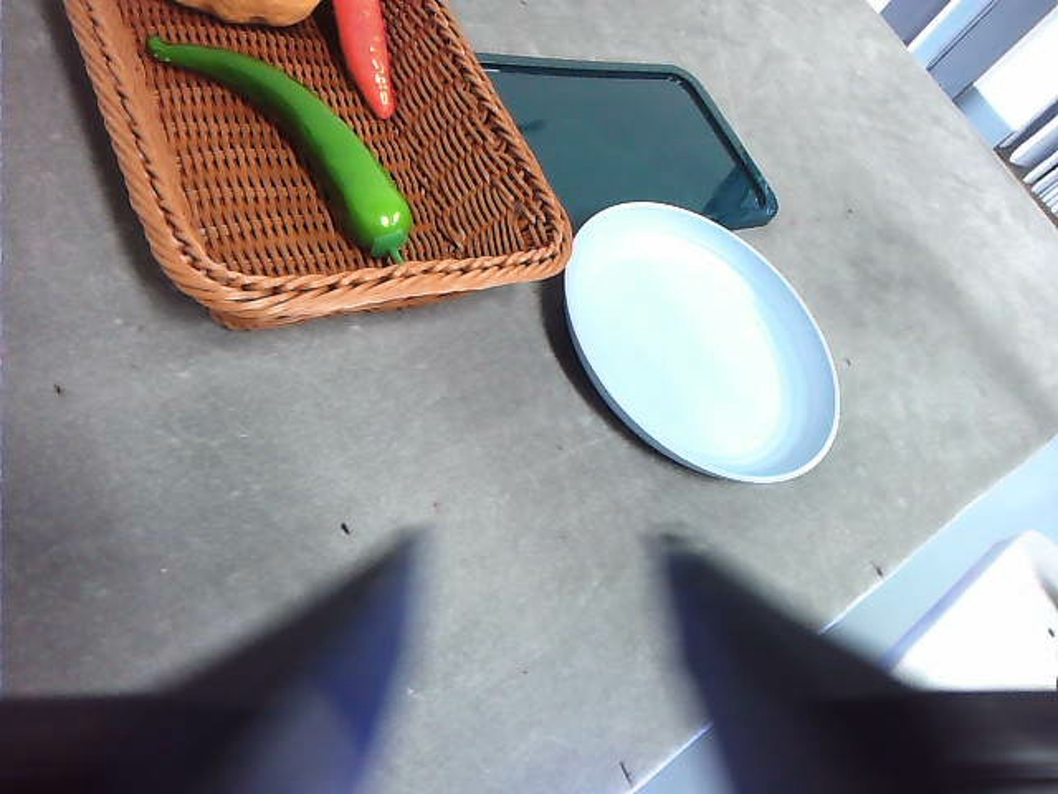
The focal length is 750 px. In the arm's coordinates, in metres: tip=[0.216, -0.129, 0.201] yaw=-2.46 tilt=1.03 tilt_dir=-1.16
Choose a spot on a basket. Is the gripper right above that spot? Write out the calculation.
Basket: pixel (200, 273)
Going straight down, the gripper lands at: (328, 750)
Error right in the image ≈ -0.084 m
Error up in the image ≈ 0.143 m
Image right, in the arm's axes = (cos(yaw), sin(yaw)) = (cos(-2.46), sin(-2.46)) = (-0.777, -0.630)
Image up, in the arm's axes = (-sin(yaw), cos(yaw)) = (0.630, -0.777)
Move = error right * image right + error up * image up = -0.084 * (-0.777, -0.630) + 0.143 * (0.630, -0.777) = (0.155, -0.058) m
Target = tip + move = (0.216, -0.129) + (0.155, -0.058) = (0.371, -0.187) m
Length of the move = sqrt(0.155^2 + (-0.058)^2) = 0.165 m
Lined up (within 0.02 m)? 0.165 >= 0.02, so no
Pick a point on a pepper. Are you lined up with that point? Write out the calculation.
Pepper: pixel (300, 124)
Going straight down, the gripper lands at: (328, 750)
Error right in the image ≈ -0.067 m
Error up in the image ≈ 0.271 m
Image right, in the arm's axes = (cos(yaw), sin(yaw)) = (cos(-2.46), sin(-2.46)) = (-0.777, -0.630)
Image up, in the arm's axes = (-sin(yaw), cos(yaw)) = (0.630, -0.777)
Move = error right * image right + error up * image up = -0.067 * (-0.777, -0.630) + 0.271 * (0.630, -0.777) = (0.223, -0.168) m
Target = tip + move = (0.216, -0.129) + (0.223, -0.168) = (0.439, -0.297) m
Length of the move = sqrt(0.223^2 + (-0.168)^2) = 0.279 m
Lined up (within 0.02 m)? 0.279 >= 0.02, so no
